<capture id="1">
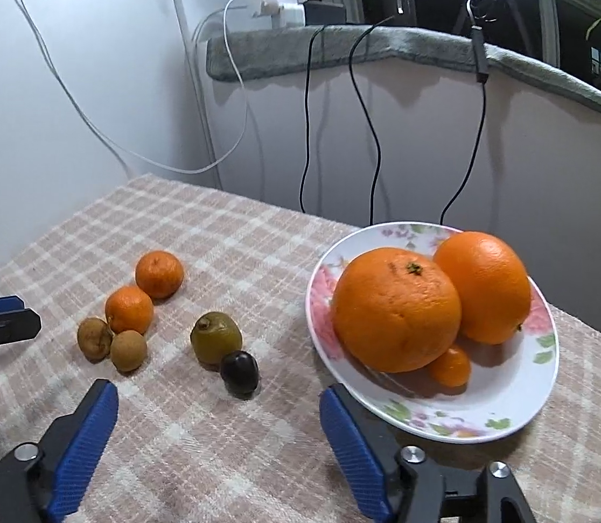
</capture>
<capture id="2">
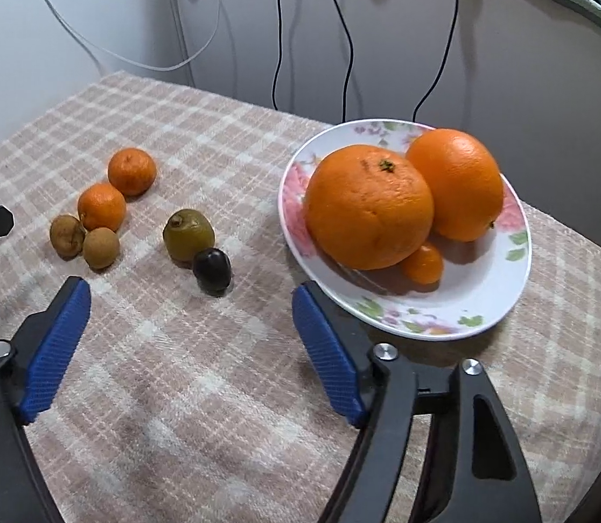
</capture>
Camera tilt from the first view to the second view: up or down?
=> down
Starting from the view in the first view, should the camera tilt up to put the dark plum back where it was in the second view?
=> no
